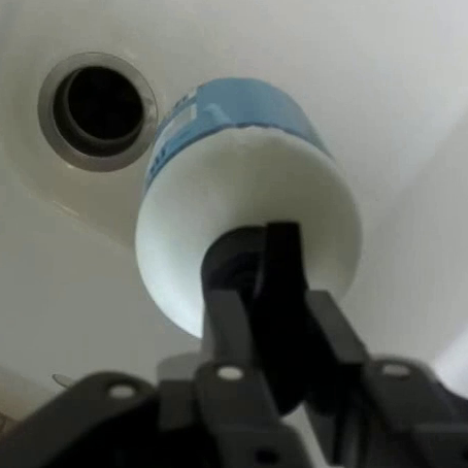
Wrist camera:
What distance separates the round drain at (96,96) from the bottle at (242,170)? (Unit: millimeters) 549
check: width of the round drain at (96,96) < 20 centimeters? Yes.
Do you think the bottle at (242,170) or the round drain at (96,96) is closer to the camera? bottle
